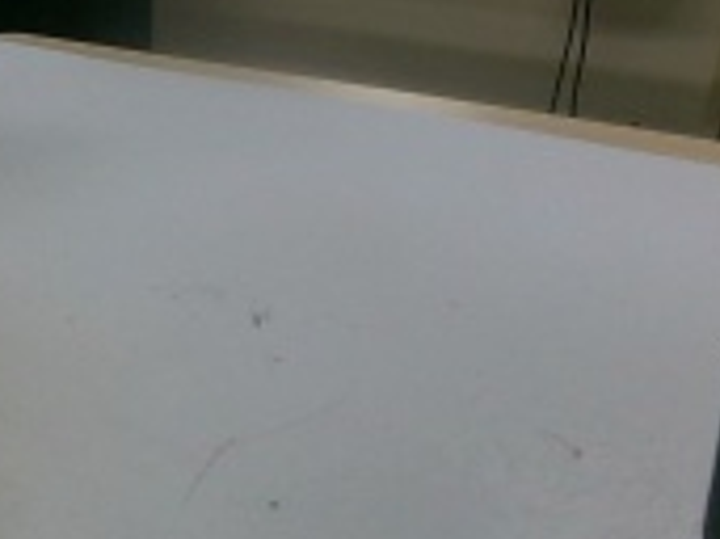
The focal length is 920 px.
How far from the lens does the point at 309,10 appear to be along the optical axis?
1664mm

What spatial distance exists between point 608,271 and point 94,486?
0.197 metres

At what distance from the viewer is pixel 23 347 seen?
0.265m

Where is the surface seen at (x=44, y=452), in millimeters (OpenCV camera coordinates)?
(-80, 46, 220)

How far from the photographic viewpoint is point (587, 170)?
1.395ft

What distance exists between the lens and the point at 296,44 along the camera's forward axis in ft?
5.581

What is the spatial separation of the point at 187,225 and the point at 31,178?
0.089 metres

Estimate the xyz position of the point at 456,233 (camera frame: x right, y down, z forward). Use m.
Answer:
(0.035, -0.013, 0.356)

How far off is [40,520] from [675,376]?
17.8cm

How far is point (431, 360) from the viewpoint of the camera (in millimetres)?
272

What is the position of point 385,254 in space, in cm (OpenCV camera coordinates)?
(0.8, -0.5, 33.5)

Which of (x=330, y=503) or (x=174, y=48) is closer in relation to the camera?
(x=330, y=503)

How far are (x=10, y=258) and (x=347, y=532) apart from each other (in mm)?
181

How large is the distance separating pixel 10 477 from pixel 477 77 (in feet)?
4.819

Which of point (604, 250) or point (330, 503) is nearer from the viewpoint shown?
point (330, 503)

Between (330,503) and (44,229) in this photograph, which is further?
(44,229)

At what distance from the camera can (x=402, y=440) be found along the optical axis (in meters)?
0.236

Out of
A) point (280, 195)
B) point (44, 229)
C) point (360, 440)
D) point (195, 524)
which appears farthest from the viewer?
point (280, 195)

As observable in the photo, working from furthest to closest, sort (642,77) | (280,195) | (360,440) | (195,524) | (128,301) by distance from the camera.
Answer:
(642,77) > (280,195) > (128,301) > (360,440) > (195,524)

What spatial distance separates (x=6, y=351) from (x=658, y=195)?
0.885ft

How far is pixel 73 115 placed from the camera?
480 mm

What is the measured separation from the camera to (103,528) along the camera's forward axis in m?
0.197

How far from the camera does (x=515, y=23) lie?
154.8cm
